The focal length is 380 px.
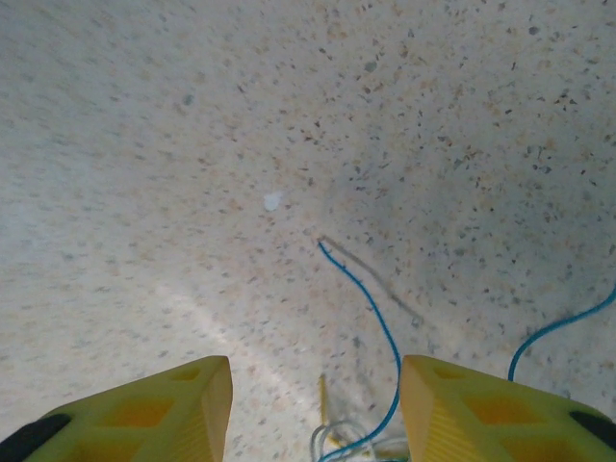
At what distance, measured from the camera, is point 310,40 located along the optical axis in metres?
0.163

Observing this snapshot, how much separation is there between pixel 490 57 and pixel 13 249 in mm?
252

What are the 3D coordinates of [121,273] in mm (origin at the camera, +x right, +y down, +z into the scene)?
(-95, 20, 189)

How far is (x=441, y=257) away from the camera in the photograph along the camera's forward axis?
15.5 centimetres

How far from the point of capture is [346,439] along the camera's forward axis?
0.167 meters

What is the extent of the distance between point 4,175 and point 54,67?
65 millimetres

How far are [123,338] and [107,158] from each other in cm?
9.2

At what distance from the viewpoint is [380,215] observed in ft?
0.524

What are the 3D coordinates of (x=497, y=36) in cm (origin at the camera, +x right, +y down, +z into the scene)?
(7.4, -7.8, 14.6)

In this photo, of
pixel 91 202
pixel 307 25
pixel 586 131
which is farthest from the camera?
pixel 91 202

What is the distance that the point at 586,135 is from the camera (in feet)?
0.463

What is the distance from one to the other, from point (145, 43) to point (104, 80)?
28 millimetres

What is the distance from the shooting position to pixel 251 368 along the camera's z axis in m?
0.176

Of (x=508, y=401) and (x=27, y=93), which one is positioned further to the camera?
(x=27, y=93)

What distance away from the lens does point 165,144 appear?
18.0cm

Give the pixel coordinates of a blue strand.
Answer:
(371, 299)

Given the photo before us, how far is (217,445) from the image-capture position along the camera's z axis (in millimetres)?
83
